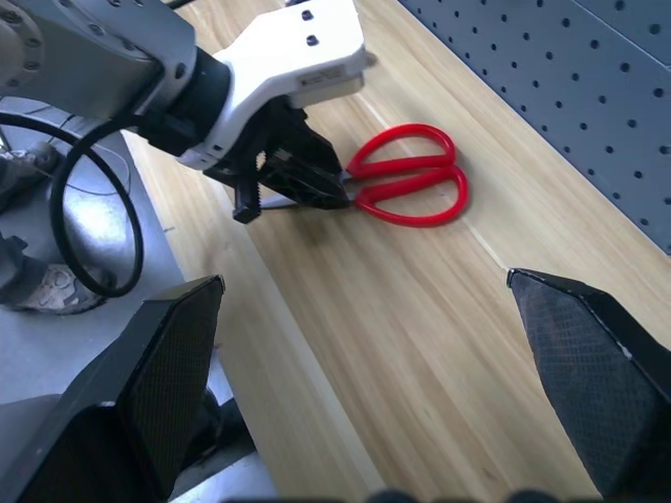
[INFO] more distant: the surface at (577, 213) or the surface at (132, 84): The surface at (577, 213)
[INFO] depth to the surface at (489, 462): 23 centimetres
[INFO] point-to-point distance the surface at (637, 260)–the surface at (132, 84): 31 centimetres
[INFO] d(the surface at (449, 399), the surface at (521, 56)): 24 centimetres
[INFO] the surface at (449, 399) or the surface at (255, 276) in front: The surface at (449, 399)
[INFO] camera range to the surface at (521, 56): 30 centimetres
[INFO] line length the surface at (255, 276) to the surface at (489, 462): 18 centimetres
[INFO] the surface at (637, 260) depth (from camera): 27 centimetres
